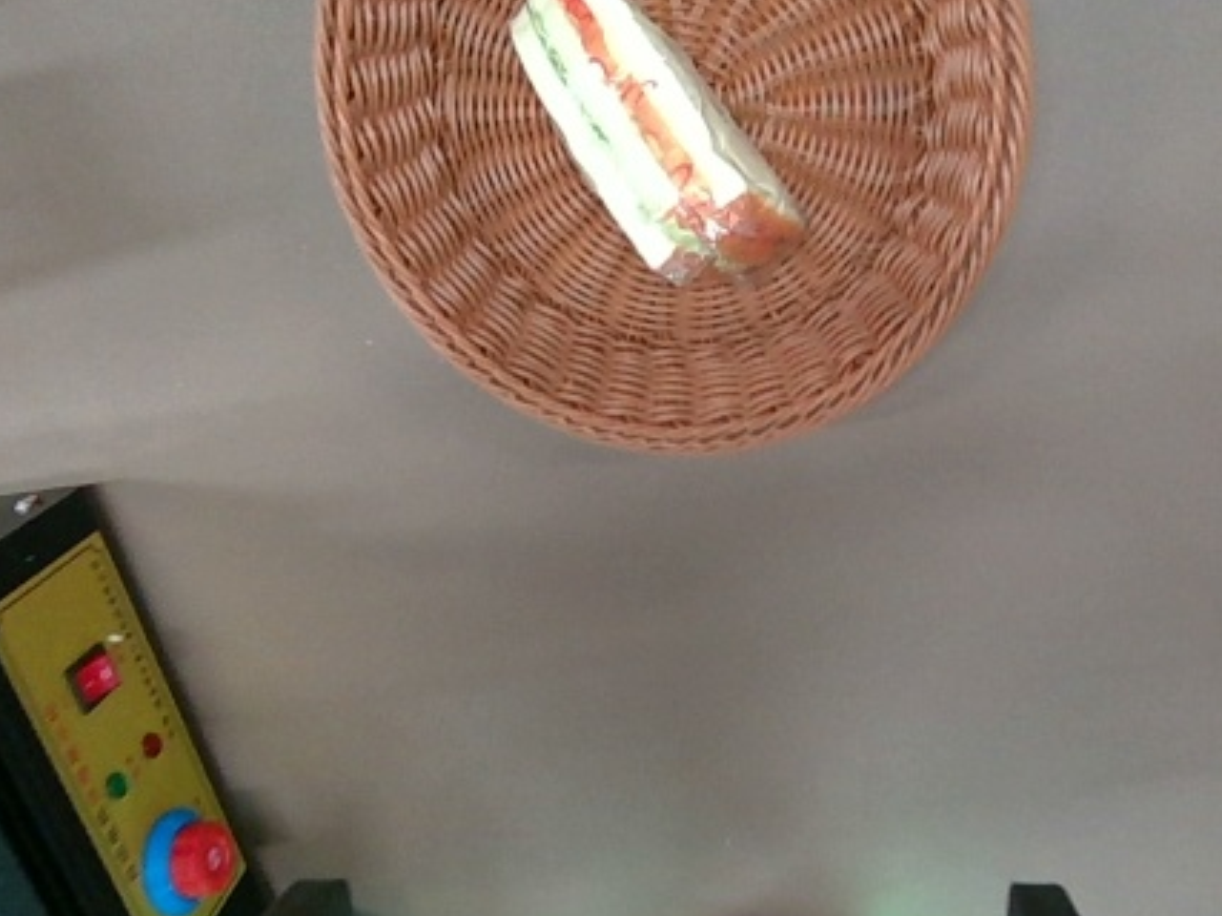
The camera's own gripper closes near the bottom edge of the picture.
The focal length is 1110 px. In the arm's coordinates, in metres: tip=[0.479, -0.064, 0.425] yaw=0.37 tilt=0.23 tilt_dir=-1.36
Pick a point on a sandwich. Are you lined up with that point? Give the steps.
Sandwich: pixel (679, 173)
Spot straight below the gripper: (770, 326)
Error right in the picture ≈ -0.029 m
Error up in the picture ≈ 0.080 m
Picture right, in the arm's axes = (cos(yaw), sin(yaw)) = (cos(0.37), sin(0.37)) = (0.932, 0.362)
Picture up, in the arm's axes = (-sin(yaw), cos(yaw)) = (-0.362, 0.932)
Move = error right × picture right + error up × picture up = -0.029 × (0.932, 0.362) + 0.080 × (-0.362, 0.932) = (-0.056, 0.064) m
Goal = tip + move = (0.479, -0.064) + (-0.056, 0.064) = (0.423, 0.000) m
Distance to move = √((-0.056)² + 0.064²) = 0.085 m
Lined up (within 0.02 m)? 0.085 ≥ 0.02, so no
